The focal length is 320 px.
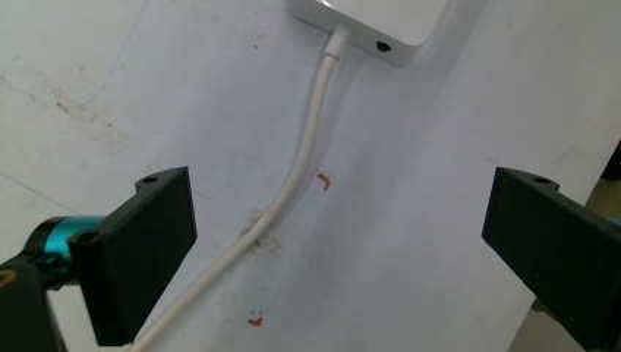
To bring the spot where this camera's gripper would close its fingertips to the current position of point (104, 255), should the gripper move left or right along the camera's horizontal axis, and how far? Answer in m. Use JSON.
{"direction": "left", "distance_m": 0.050}

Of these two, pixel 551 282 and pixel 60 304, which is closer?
pixel 551 282

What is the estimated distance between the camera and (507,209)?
93 millimetres

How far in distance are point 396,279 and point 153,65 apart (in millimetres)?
203

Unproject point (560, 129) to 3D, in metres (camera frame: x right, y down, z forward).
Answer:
(0.150, -0.028, 0.190)

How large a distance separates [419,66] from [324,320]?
0.546 feet

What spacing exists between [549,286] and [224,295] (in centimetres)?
17.2

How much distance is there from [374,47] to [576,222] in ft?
0.472

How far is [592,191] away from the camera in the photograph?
0.624 feet

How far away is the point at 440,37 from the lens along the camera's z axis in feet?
0.632

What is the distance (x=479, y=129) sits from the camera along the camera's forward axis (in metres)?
0.192

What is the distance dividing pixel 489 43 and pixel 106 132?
0.246m

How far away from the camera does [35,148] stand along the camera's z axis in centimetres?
20.4

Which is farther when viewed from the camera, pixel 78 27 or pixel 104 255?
pixel 78 27

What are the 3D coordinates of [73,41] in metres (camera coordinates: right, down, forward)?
(-0.152, -0.086, 0.203)

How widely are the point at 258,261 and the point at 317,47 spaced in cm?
13.7

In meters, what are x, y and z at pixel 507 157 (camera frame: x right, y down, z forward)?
(0.119, -0.011, 0.191)

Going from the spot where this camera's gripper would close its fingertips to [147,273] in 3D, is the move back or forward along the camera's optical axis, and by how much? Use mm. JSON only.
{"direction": "back", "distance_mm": 38}

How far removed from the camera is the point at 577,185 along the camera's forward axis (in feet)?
0.622

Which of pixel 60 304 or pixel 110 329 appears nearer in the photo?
pixel 110 329

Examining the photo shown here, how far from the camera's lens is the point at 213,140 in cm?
19.9

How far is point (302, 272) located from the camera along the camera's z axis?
19.7 cm

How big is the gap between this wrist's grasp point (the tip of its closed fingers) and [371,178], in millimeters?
86

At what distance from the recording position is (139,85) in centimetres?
20.1

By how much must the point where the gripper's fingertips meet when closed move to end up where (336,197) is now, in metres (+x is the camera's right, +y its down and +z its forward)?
(0.006, 0.005, 0.082)
